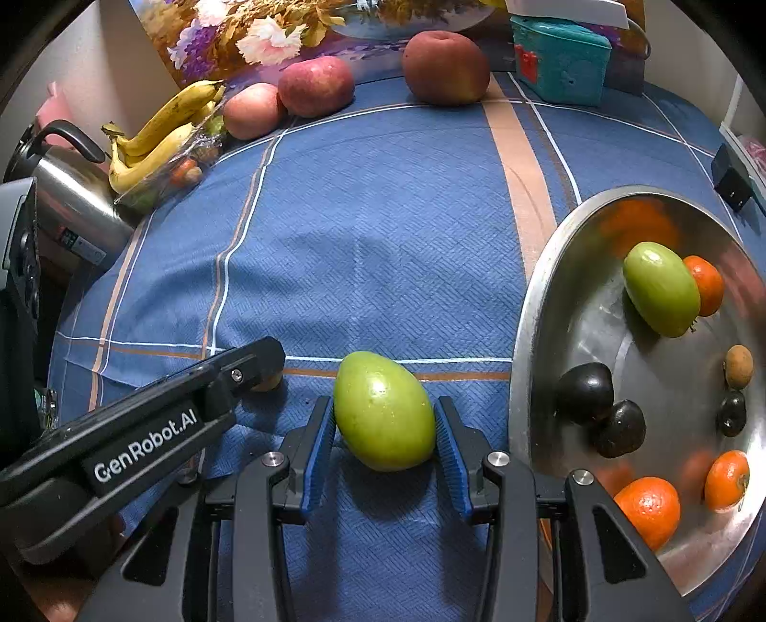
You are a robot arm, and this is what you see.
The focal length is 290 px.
### Grasp planning: width of the green mango? Answer in cm.
3.8

### From this vantage point, how far off is the green mango? Answer in cm.
10.0

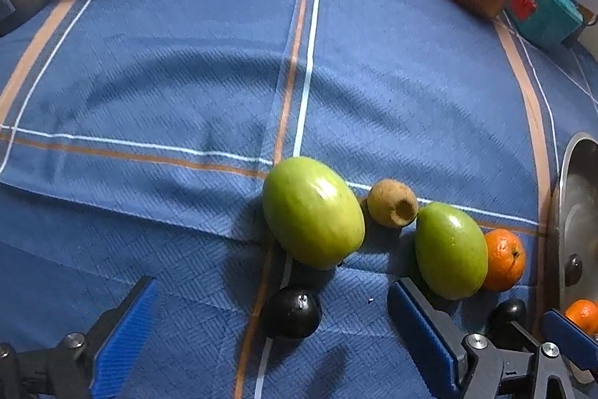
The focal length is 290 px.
### Grasp planning: width of the dark plum? Answer in cm.
2.5

### From this vantage point, how far off is the green fruit seen at <313, 212>? Answer in cm.
11.0

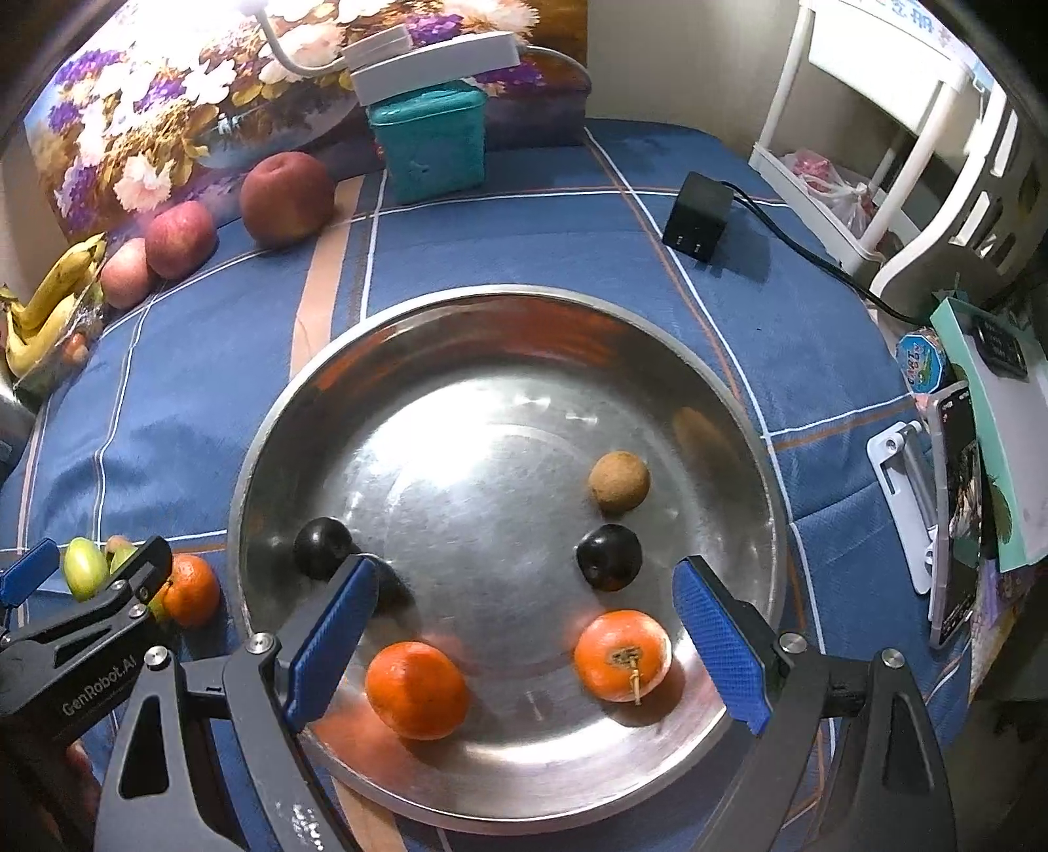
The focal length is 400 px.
### Grasp planning: width of the brown fruit? Answer in cm.
2.6

### From this vantage point, how far off is the black adapter? Answer in cm.
20.8

